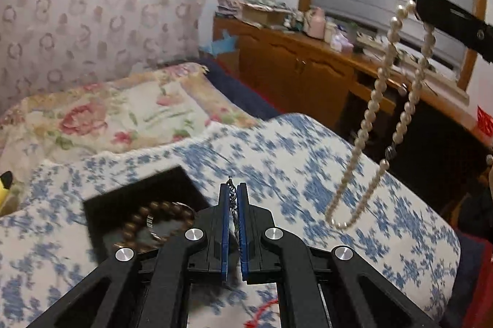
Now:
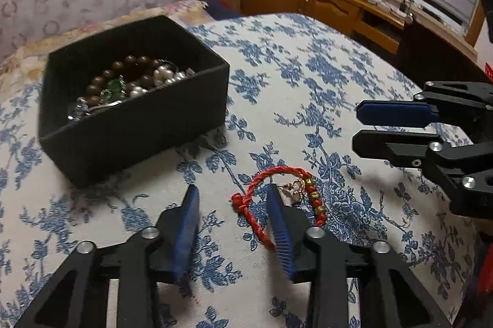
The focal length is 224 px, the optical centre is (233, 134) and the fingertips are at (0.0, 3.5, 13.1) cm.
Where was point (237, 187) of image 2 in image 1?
[248, 315]
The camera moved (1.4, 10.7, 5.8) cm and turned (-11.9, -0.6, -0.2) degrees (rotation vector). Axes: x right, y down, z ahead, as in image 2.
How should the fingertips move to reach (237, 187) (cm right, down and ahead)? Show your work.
Match in image 1: (248, 315)
Lens distortion: too large to triangulate
Depth: about 14.6 cm
Right of the camera = (x - centre x) * depth / focal length = (237 - 233) * 14.6 / 224 = 0.3 cm
Down from the camera = (y - centre y) * depth / focal length = (187 - 134) * 14.6 / 224 = 3.5 cm
Offset = (right, down, depth) - fingertips = (0.3, 3.5, 14.6) - (0.0, 3.5, 13.1) = (0.3, 0.0, 1.5) cm
Between the fingers? maybe
